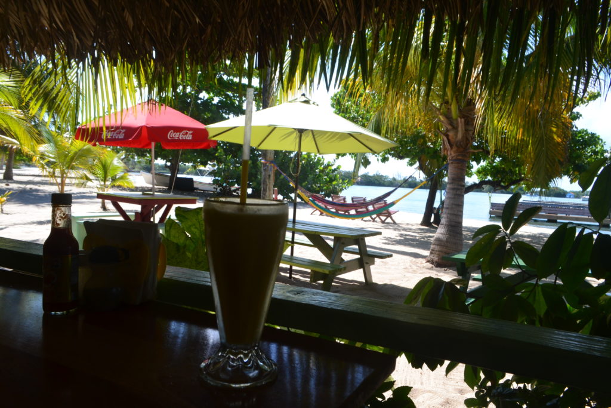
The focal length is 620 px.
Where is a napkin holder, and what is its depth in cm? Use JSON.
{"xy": [120, 263], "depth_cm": 81.2}
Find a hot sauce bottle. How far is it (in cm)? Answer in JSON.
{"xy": [60, 260], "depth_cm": 78.6}
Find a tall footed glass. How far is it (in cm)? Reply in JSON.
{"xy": [242, 285], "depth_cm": 62.1}
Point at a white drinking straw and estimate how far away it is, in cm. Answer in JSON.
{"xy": [247, 146], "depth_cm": 63.0}
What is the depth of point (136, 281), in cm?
81.2
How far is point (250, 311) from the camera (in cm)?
62.3
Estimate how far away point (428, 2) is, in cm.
93.8
